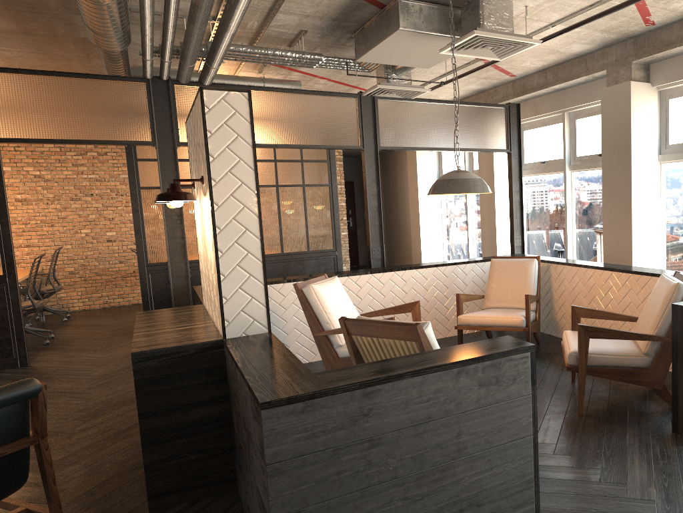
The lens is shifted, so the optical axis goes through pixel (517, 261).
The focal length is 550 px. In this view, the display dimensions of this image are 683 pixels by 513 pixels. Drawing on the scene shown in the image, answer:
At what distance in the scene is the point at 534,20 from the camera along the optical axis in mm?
5023

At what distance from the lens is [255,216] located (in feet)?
9.69

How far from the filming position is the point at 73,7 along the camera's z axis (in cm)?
431

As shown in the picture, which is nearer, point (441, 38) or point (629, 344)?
point (629, 344)

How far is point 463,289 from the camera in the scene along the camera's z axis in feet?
20.5

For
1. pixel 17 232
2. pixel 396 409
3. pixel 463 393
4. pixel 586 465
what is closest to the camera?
pixel 396 409

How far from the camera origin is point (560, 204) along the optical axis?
25.2ft

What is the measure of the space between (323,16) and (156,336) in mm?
3031

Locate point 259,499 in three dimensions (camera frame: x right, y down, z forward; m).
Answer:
(-1.02, 0.94, 2.20)

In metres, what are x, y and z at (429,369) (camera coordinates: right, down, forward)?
(-0.36, 0.44, 2.29)

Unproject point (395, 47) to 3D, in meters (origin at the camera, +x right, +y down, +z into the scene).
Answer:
(-1.07, -1.88, 4.88)

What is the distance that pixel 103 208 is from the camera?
29.0 ft

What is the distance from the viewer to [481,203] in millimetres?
8521

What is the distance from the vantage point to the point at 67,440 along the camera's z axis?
12.2 ft

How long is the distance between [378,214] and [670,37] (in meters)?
3.64

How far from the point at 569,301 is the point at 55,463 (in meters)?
4.21

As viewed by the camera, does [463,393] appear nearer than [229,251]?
Yes

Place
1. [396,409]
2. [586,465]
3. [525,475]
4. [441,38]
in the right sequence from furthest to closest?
1. [441,38]
2. [586,465]
3. [525,475]
4. [396,409]

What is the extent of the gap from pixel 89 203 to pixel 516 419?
9.30 meters

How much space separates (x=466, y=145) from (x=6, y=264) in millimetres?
4872

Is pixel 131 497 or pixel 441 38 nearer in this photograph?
pixel 131 497

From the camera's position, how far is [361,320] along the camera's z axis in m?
2.92

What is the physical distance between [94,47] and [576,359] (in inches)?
216
